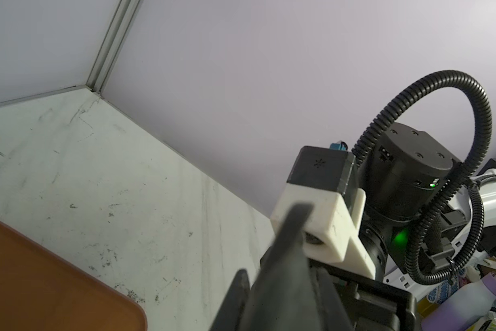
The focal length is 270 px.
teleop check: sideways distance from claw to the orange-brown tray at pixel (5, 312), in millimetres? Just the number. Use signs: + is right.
-303
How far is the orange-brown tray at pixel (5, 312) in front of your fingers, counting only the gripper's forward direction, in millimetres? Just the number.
126
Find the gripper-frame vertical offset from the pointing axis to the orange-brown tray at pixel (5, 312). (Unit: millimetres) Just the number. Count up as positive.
-214
